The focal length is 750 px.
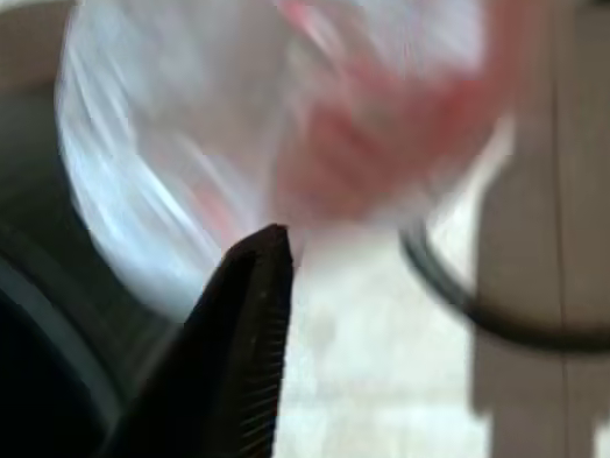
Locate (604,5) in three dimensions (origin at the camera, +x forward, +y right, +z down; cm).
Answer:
(43.7, 18.0, -13.5)

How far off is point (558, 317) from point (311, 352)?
0.631 feet

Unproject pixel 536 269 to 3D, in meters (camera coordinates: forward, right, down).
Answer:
(0.515, 0.163, 0.028)

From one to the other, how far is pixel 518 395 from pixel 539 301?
0.086 metres

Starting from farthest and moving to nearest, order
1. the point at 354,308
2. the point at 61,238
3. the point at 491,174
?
1. the point at 354,308
2. the point at 491,174
3. the point at 61,238

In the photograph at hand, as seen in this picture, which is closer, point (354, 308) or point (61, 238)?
point (61, 238)

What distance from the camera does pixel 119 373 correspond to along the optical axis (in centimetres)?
30.3

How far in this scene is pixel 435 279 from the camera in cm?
52.6

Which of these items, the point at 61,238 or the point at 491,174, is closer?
the point at 61,238

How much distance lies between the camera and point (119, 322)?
32.0 cm

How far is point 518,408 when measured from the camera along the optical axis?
0.565 m

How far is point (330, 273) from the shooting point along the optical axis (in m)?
0.566

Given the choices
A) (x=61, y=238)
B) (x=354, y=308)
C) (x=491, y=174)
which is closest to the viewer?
(x=61, y=238)

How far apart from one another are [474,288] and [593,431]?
0.519ft

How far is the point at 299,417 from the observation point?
2.032 ft

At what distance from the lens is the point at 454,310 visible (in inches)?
20.89

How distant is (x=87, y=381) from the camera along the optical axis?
0.299m

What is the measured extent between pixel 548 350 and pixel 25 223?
1.201 feet

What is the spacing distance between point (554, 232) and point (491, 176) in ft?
0.193

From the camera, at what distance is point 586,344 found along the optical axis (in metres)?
0.518

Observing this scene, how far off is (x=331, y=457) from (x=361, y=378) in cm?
8.6

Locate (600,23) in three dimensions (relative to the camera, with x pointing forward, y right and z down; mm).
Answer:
(442, 179, -125)
